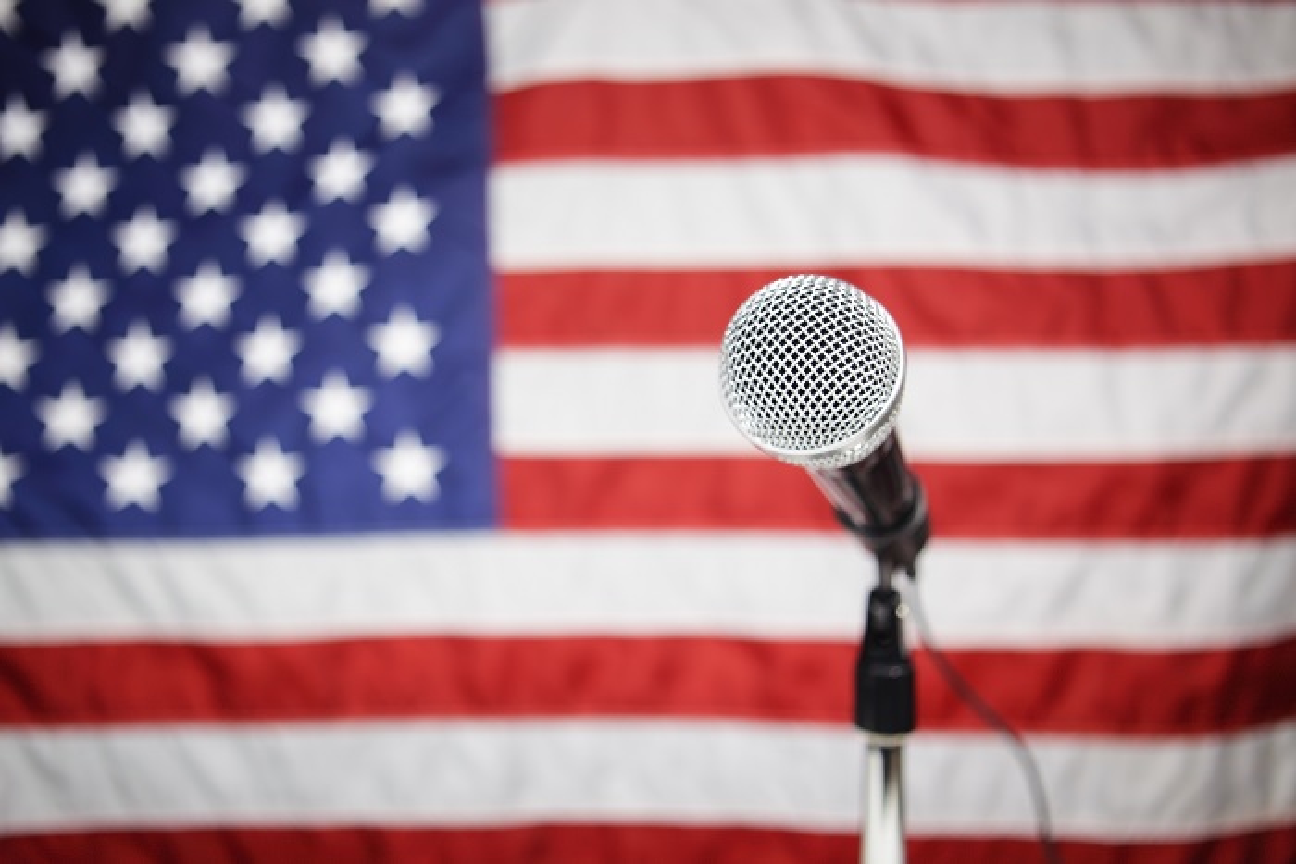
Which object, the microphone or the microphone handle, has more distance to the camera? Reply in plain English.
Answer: The microphone handle, it's more distant.
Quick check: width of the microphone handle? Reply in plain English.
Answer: That'd be about 1.3 inches.
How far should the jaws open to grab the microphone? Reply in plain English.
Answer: That'd be about 1.7 inches.
